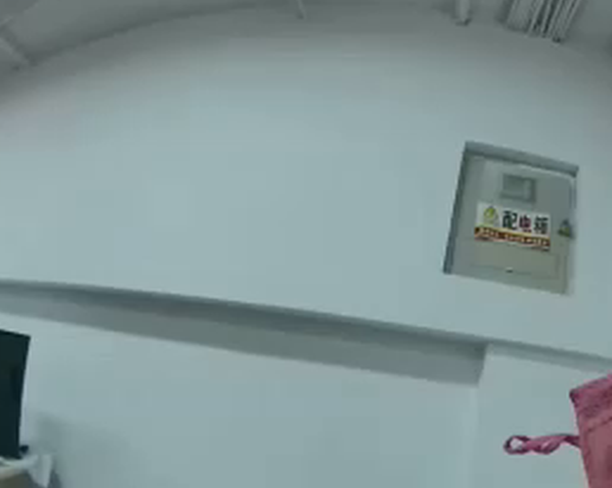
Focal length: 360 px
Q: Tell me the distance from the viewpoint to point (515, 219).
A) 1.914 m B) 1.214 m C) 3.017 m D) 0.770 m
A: B
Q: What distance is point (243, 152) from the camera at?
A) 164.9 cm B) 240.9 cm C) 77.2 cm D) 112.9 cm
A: A
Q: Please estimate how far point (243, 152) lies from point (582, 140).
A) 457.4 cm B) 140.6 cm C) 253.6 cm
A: B
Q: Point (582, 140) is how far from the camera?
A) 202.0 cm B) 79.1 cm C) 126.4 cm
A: C
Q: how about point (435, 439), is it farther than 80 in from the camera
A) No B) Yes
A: A
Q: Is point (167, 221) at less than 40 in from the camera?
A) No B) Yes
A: A
